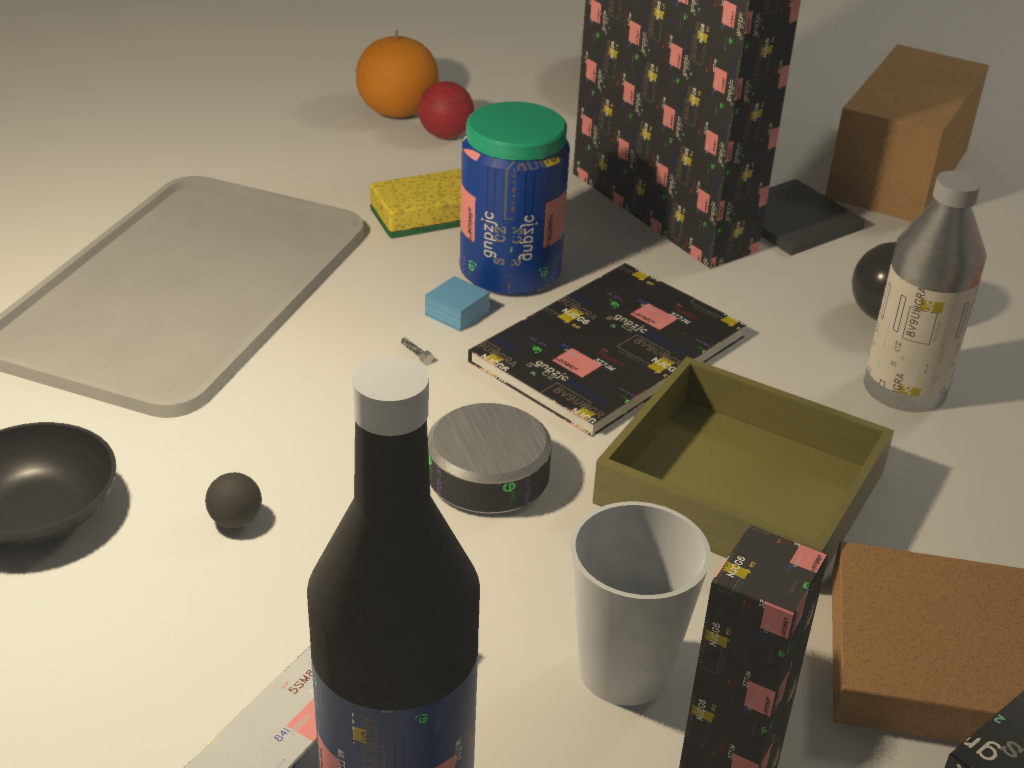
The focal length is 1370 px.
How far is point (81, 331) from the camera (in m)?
1.069
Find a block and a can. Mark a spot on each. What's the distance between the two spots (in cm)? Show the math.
Block: at (457, 303), depth ≈ 109.1 cm
Can: at (489, 458), depth ≈ 91.4 cm
Difference in the image plane ≈ 11.7 cm
Depth difference = 109.1 − 91.4 = 17.7 cm
Total distance = √(difference in the image plane² + depth difference²) = √(11.7² + 17.7²) = 21.2 cm
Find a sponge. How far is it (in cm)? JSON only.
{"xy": [417, 203], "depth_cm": 120.3}
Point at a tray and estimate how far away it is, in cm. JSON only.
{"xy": [175, 295], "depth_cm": 111.4}
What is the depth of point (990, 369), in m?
1.080
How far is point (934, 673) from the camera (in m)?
0.784
